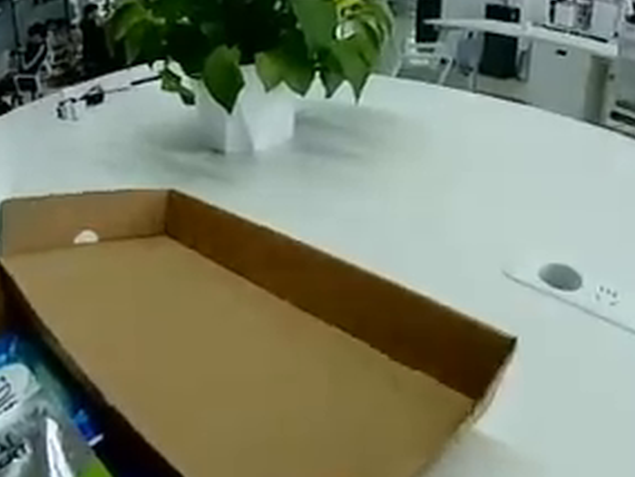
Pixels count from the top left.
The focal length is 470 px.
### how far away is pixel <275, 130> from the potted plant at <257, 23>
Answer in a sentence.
distance from the potted plant at <257, 23> to pixel <275, 130> is roughly 17.2 cm

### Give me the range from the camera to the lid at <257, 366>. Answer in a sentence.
The lid at <257, 366> appears at a camera distance of 21.7 cm.

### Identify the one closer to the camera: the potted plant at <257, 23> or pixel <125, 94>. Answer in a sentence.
In the depth comparison of the potted plant at <257, 23> and pixel <125, 94>, the closer one is the potted plant at <257, 23>.

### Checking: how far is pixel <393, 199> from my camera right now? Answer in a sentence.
The distance from the camera to pixel <393, 199> is 50.0 cm.

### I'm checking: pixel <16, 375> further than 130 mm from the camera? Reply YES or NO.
YES

